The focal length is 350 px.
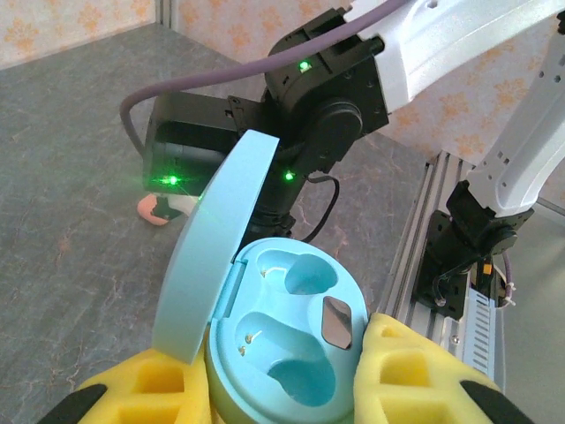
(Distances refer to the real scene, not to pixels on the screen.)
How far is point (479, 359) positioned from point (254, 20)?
76.1 centimetres

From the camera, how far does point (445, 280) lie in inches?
19.24

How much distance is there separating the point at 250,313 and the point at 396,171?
2.060ft

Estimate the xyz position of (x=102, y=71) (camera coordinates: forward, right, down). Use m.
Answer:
(0.637, -0.325, -0.261)

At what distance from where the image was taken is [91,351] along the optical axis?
13.10 inches

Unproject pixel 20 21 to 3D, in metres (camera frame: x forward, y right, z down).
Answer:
(0.577, -0.431, -0.320)

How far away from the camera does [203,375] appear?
0.219 ft

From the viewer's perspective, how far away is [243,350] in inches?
3.10

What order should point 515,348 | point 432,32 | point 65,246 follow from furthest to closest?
point 515,348 → point 65,246 → point 432,32

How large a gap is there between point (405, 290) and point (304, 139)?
0.338m

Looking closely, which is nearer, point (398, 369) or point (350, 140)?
point (398, 369)

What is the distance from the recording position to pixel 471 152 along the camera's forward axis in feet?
2.392

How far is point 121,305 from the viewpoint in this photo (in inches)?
14.53

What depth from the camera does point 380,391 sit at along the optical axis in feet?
0.196

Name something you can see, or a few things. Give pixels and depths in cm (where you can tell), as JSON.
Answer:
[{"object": "case", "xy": [291, 327], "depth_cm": 8.3}, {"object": "lid", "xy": [212, 256], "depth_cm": 5.9}, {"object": "salmon earbud", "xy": [146, 208]}]

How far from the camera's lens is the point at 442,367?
0.066 metres

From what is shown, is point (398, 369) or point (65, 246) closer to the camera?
point (398, 369)

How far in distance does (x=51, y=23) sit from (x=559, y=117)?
2.551 feet
